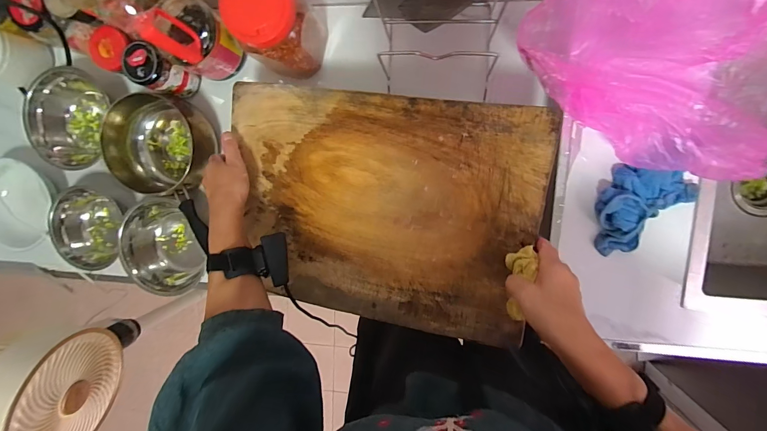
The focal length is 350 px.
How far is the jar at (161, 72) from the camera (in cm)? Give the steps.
Endpoints: (123, 50), (193, 95)
Physical size ≈ 13.4 cm
Size in the image = √((193 − 123)² + (95 − 50)²) = 83 px
Distance from the camera = focal length × physical size / size in the image = 350 × 13.4 / 83 = 56.5 cm
